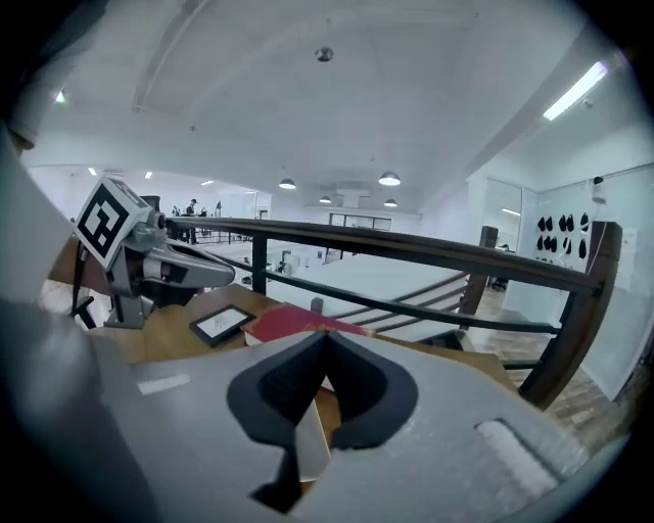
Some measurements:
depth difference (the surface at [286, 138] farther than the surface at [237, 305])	8.7 ft
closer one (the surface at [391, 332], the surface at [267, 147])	The surface at [391, 332]
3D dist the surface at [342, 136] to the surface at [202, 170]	12.7 ft
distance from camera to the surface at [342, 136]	9.8 ft
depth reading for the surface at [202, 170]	10.7 ft
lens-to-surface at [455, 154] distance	6.1 ft
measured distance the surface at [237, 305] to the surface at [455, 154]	11.1 ft
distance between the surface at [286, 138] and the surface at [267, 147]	2.3 ft
